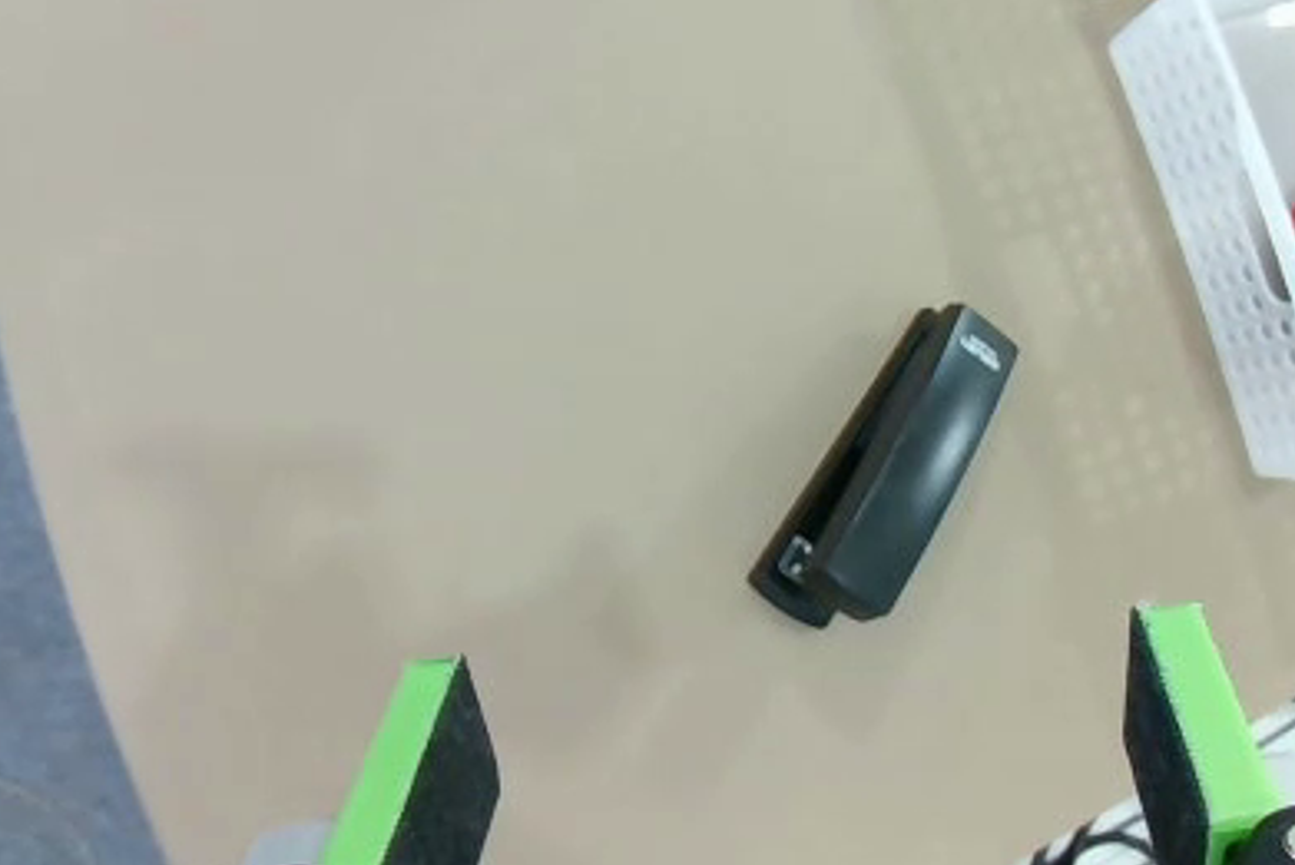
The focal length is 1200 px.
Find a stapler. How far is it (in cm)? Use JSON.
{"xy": [889, 468], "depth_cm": 37.7}
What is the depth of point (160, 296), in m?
0.371
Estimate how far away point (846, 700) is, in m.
0.409
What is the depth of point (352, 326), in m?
0.386
